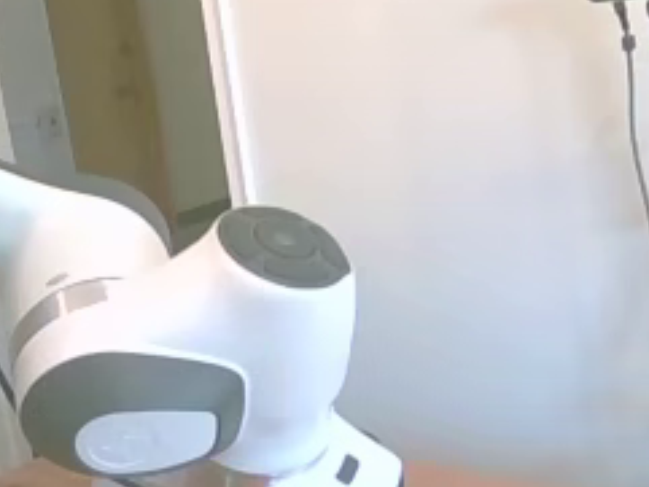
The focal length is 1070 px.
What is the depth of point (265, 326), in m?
0.51
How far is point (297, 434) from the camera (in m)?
0.57
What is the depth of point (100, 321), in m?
0.51
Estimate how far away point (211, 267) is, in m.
0.51
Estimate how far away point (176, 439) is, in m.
0.52
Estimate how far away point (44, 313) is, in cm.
52.4
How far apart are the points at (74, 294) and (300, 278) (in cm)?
11.3
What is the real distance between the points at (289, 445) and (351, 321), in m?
0.08
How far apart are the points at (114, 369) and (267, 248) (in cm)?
9.3
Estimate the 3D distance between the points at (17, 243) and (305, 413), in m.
0.18
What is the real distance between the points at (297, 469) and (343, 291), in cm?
11.4
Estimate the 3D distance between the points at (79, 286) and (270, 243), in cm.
9.8
